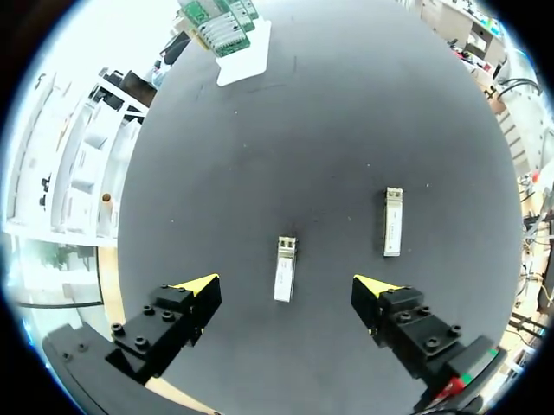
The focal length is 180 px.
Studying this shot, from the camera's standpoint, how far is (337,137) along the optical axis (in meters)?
0.162

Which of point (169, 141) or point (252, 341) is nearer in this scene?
point (252, 341)

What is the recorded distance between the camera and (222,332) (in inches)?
6.30

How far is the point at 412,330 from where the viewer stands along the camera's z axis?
43mm

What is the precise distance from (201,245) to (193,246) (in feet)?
0.041

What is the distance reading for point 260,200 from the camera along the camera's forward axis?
0.172m

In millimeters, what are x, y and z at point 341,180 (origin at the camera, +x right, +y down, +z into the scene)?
(50, -28, 155)

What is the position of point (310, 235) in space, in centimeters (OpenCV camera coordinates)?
(2.1, 2.1, 15.4)

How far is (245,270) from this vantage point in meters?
0.165

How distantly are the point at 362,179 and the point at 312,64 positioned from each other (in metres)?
0.178

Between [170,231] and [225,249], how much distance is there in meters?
0.090

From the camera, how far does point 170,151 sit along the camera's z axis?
22.5cm

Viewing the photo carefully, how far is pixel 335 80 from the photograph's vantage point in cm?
17.3

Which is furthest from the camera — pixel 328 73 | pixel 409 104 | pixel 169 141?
pixel 169 141

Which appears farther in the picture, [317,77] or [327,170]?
[317,77]

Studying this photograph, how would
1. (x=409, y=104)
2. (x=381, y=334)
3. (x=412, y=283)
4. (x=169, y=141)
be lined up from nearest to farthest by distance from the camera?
(x=381, y=334), (x=412, y=283), (x=409, y=104), (x=169, y=141)

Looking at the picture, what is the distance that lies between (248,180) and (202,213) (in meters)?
0.066

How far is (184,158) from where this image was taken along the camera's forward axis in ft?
0.694

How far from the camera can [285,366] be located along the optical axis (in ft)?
0.449

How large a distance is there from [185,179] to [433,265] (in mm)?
288

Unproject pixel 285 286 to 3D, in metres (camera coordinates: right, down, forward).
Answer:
(0.000, 0.065, 0.147)

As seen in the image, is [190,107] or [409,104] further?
[190,107]

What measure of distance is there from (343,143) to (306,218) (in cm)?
7.9
